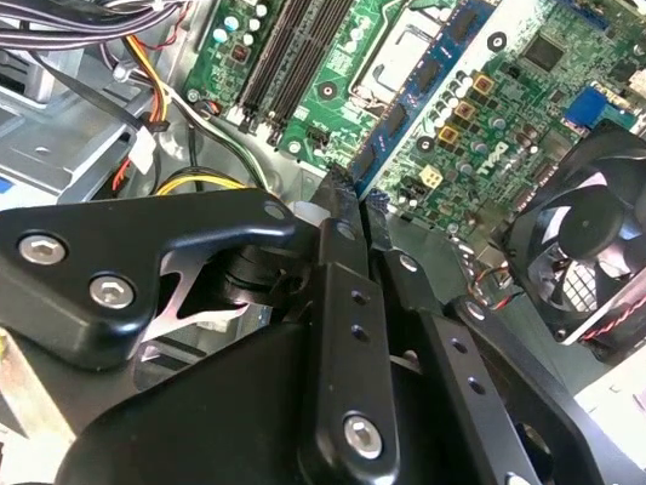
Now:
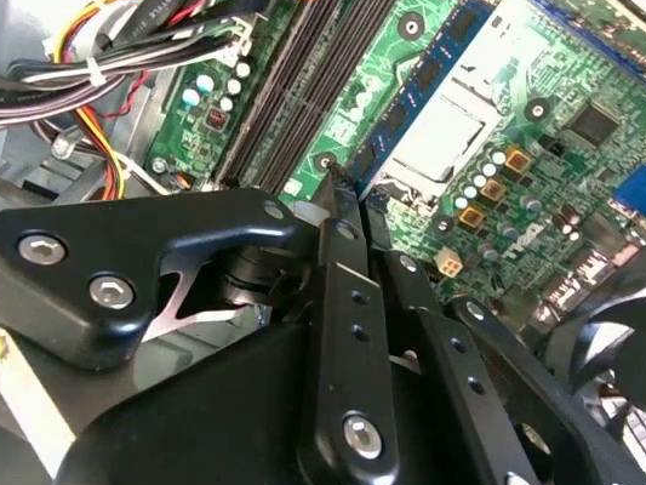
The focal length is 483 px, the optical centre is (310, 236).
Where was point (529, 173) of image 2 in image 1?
[494, 97]
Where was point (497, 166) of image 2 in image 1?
[467, 90]
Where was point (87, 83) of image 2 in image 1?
[150, 9]
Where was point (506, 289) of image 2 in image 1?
[481, 202]
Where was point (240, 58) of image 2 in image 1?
[259, 0]
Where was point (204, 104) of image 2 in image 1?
[229, 43]
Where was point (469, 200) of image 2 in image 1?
[446, 120]
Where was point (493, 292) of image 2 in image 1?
[471, 205]
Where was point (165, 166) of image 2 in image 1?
[198, 96]
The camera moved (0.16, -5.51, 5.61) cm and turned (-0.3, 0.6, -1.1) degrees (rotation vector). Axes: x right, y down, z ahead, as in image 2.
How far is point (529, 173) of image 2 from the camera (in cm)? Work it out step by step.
In image 1: (494, 97)
Lens distortion: small
Without the rotation = (494, 97) rotated by (0.3, -0.6, 1.1) degrees = (491, 98)
Disparity in y = 98 - 173 = -75 px
Pixels from centre = 98 - 236 = -138 px
Depth = (focal length × move down - pixels from centre × move ahead) / disparity = (483 × (-5.51) - (-138) × 5.61) / (-75) = (-2661.33 - (-774.18)) / (-75) = -1887.15 / (-75) = 25.2 cm
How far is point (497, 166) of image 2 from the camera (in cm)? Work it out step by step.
In image 1: (467, 90)
Lens distortion: small
Without the rotation = (467, 90) rotated by (0.3, -0.6, 1.1) degrees = (464, 91)
Disparity in y = 91 - 166 = -75 px
Pixels from centre = 91 - 236 = -145 px
Depth = (focal length × move down - pixels from centre × move ahead) / disparity = (483 × (-5.51) - (-145) × 5.61) / (-75) = (-2661.33 - (-813.45)) / (-75) = -1847.88 / (-75) = 24.6 cm
